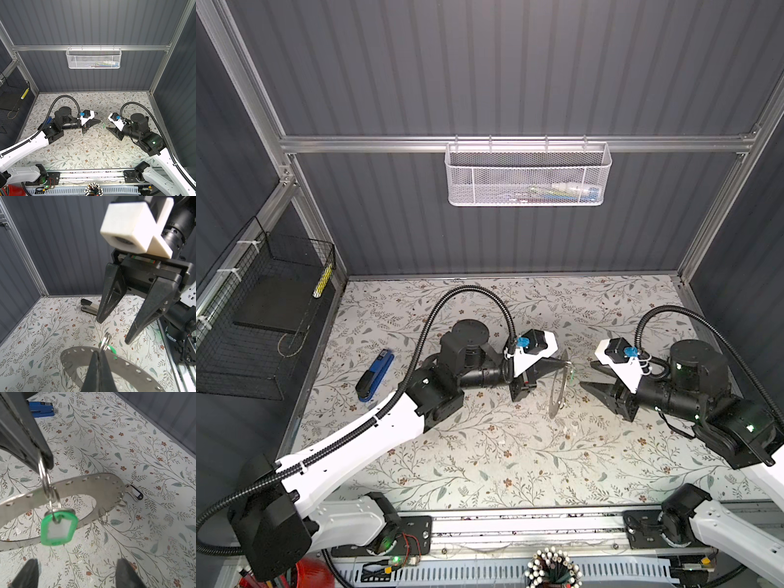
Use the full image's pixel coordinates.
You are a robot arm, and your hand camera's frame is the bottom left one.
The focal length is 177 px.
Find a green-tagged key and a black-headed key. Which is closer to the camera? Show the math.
Green-tagged key: pixel (58, 529), depth ≈ 11.1 cm
Black-headed key: pixel (135, 493), depth ≈ 47.0 cm
Depths: 11.1 < 47.0
Answer: green-tagged key
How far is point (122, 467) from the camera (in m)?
0.521
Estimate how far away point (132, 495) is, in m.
0.463
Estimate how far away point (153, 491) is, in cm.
48.1
